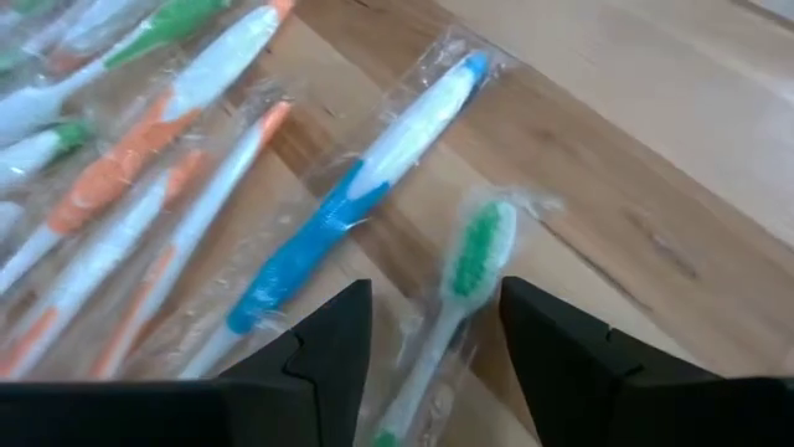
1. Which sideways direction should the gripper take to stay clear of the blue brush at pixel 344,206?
right
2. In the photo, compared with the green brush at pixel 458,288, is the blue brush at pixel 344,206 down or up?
up
